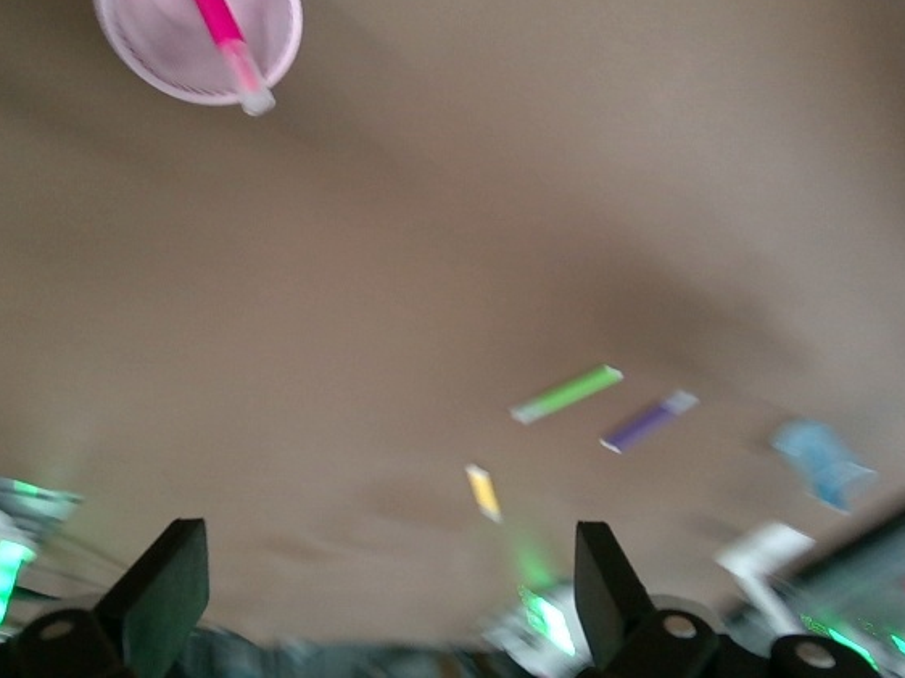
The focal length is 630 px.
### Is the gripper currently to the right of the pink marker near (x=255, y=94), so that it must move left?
yes

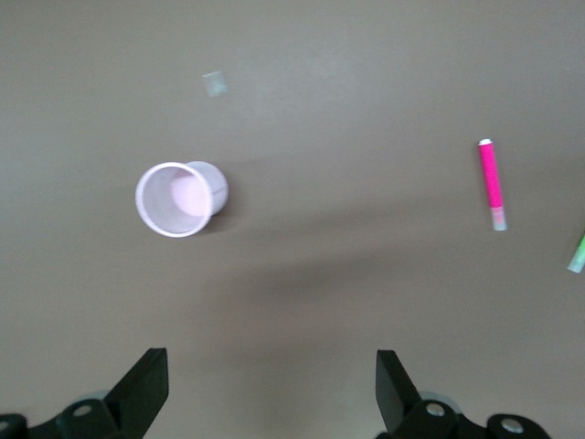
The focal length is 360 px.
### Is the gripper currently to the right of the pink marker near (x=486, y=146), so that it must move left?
no

